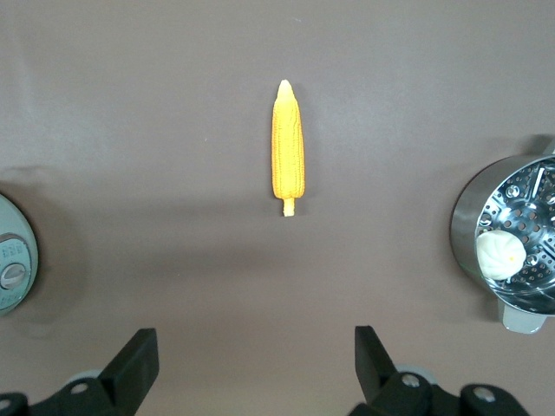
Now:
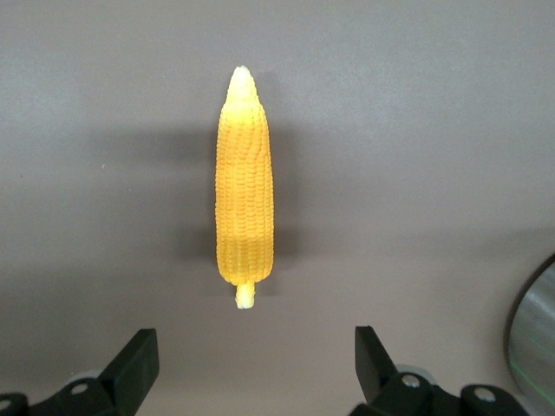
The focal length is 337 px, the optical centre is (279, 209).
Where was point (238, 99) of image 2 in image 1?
[283, 96]
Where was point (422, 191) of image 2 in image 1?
[387, 145]
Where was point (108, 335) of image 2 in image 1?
[202, 246]
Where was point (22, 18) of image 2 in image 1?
[170, 63]
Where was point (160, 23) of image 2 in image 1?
[240, 61]
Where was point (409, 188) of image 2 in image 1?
[379, 143]
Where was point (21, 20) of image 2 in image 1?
[169, 64]
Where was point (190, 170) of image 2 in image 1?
[255, 139]
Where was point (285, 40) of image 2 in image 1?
[306, 66]
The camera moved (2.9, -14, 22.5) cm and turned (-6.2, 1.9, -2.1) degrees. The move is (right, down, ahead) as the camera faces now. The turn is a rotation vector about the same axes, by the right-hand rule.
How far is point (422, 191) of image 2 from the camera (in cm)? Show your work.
Same point in image 1: (387, 145)
Lens distortion: small
Corrected for the turn = (387, 145) rotated by (6.2, -1.9, 2.1) degrees = (380, 111)
Disparity in y = 111 - 191 = -80 px
Pixels from centre = 111 - 209 = -98 px
Depth = (focal length · move down - pixels from centre · move ahead) / disparity = (337 · (-14) - (-98) · 22.5) / (-80) = (-4718 - (-2205)) / (-80) = -2513 / (-80) = 31.4 cm
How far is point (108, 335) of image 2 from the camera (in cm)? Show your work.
Same point in image 1: (202, 246)
Lens distortion: small
Corrected for the turn = (202, 246) rotated by (6.2, -1.9, 2.1) degrees = (190, 206)
Disparity in y = 206 - 335 = -129 px
Pixels from centre = 206 - 209 = -3 px
Depth = (focal length · move down - pixels from centre · move ahead) / disparity = (337 · (-14) - (-3) · 22.5) / (-129) = (-4718 - (-67.5)) / (-129) = -4650.5 / (-129) = 36.1 cm
